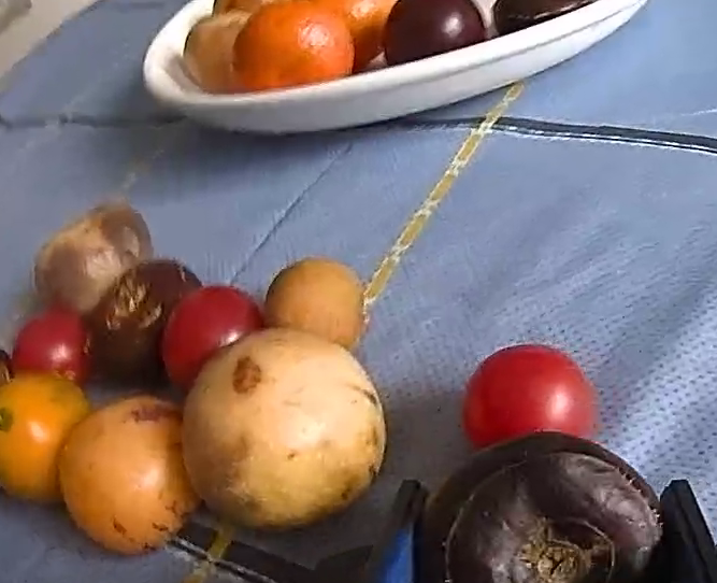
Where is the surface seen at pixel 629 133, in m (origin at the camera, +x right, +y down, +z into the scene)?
(0.087, -0.054, 0.202)

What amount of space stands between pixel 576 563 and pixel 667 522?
17 millimetres

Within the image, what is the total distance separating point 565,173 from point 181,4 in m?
0.418

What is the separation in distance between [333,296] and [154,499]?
6.6 centimetres

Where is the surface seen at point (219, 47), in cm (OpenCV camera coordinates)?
(-6.6, -10.5, 27.5)

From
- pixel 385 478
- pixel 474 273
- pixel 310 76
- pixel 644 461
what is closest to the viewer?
pixel 644 461

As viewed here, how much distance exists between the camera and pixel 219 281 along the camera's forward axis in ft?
0.713

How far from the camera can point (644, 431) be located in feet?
0.432

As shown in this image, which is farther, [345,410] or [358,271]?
[358,271]

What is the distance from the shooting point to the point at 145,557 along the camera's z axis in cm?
15.5

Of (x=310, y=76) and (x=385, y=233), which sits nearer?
(x=385, y=233)

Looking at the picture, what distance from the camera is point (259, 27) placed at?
228mm

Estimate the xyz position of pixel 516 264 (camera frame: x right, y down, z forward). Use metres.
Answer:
(0.043, -0.008, 0.179)

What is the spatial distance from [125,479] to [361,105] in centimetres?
13.7

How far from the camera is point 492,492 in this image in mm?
100

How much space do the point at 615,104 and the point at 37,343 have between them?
21.1 centimetres

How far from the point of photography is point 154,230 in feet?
0.840

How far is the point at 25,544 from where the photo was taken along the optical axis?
0.171m

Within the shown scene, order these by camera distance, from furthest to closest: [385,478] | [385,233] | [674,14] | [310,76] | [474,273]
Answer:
[674,14]
[310,76]
[385,233]
[474,273]
[385,478]

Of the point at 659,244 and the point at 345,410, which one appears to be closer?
the point at 345,410

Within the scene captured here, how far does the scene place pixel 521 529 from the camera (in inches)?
3.79

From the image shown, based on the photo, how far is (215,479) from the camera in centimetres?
13.3
